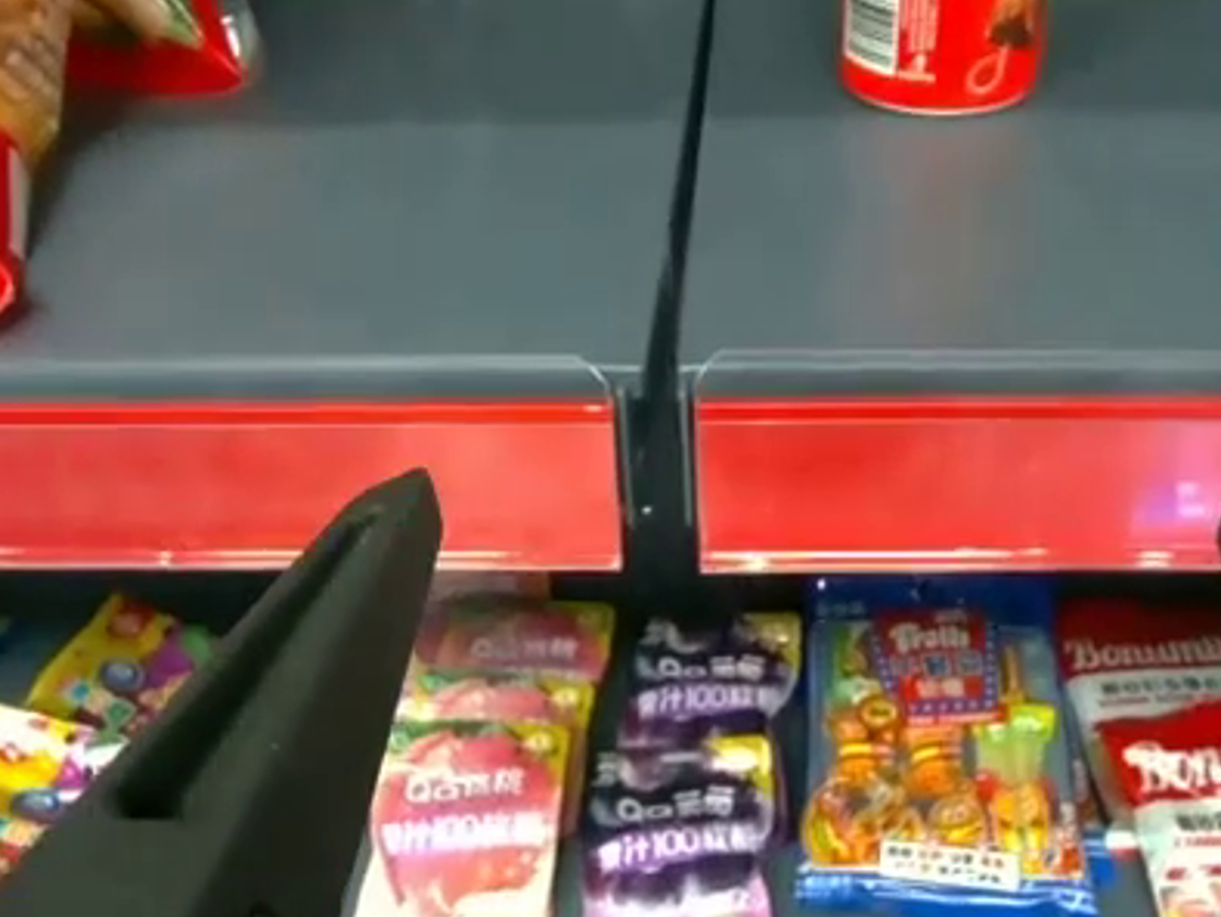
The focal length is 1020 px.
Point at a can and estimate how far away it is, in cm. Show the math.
Pixel: (943, 38)
Opposite edges: (844, 48), (1039, 48)
Size in pixels = 1039 - 844 = 195 px
Actual size ~ 6.2 cm
Depth = focal length * actual size / size in pixels = 1020 * 6.2 / 195 = 32.4 cm
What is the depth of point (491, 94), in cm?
35.1
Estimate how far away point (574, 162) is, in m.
0.310
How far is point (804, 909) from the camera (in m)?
0.565
